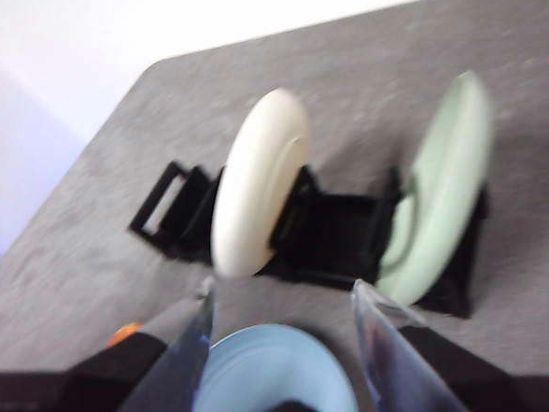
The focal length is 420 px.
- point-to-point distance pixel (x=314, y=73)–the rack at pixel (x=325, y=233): 32.8 cm
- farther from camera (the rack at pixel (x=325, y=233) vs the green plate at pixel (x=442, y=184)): the rack
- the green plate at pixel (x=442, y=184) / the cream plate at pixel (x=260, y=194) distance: 15.5 cm
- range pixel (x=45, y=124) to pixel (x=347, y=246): 127.5 cm
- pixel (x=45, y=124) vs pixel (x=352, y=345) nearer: pixel (x=352, y=345)
